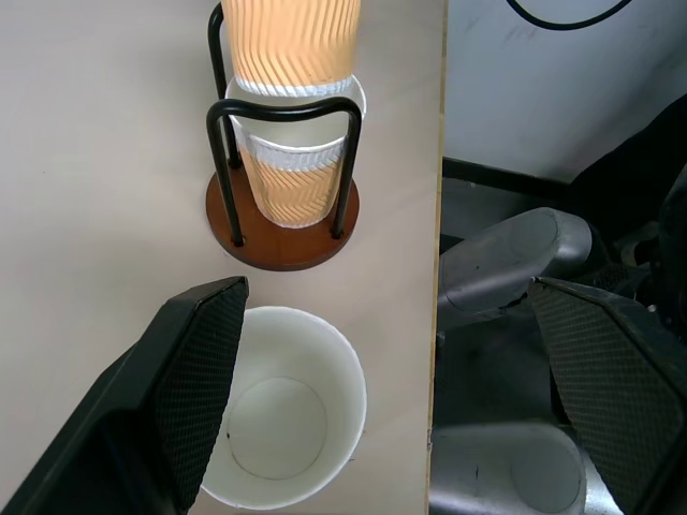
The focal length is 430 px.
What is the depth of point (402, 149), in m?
0.333
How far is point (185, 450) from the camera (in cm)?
6.9
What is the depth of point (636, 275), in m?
0.400
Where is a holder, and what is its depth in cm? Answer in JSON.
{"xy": [261, 244], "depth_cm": 27.4}
